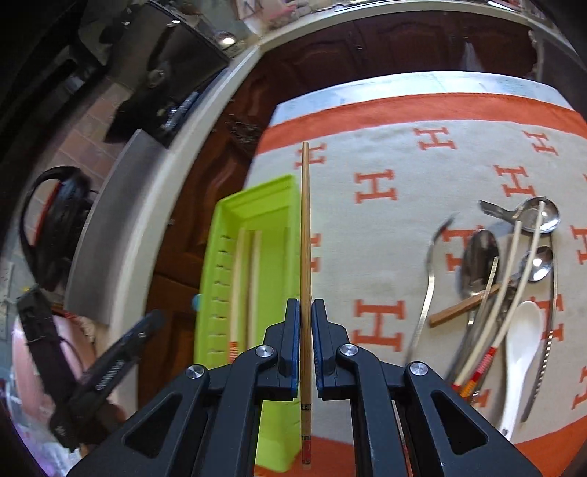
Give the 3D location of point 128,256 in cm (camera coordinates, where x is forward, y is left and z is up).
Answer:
(27.8, 28.0, -0.7)

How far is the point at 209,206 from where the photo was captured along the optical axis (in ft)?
1.43

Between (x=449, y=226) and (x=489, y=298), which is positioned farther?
(x=449, y=226)

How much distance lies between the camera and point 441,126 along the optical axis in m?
0.22

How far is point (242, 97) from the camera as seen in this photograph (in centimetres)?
51.0

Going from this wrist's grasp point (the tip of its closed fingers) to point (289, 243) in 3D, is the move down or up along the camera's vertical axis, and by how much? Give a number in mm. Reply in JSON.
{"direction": "up", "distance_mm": 44}

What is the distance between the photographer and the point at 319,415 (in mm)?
172

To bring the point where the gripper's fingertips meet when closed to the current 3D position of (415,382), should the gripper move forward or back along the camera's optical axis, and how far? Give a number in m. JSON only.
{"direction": "back", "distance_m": 0.072}

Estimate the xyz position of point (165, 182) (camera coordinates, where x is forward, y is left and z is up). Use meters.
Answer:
(0.314, 0.233, 0.118)

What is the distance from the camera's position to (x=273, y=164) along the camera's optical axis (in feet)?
1.10

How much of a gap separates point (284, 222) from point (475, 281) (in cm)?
21.6

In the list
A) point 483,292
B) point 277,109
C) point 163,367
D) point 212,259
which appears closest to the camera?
point 483,292

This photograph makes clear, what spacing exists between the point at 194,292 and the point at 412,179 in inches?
15.66

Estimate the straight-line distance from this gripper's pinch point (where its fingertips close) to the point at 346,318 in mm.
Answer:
84

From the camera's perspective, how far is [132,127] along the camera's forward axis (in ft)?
1.42

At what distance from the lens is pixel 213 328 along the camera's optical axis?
0.761ft

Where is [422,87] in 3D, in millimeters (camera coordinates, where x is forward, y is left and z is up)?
(264, -199, 278)

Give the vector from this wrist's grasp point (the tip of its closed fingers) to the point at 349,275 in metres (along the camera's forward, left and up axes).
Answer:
(0.085, -0.043, 0.014)

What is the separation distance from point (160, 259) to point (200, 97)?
46.0cm

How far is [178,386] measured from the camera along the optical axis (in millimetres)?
55

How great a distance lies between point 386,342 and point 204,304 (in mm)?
193

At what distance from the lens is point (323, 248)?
0.783 feet

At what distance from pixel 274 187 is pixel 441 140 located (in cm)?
21.8

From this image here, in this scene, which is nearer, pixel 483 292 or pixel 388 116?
pixel 483 292

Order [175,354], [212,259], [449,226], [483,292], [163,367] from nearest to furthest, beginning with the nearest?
[483,292] → [449,226] → [212,259] → [163,367] → [175,354]

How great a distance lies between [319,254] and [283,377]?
175mm

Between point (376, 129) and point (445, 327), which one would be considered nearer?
point (445, 327)
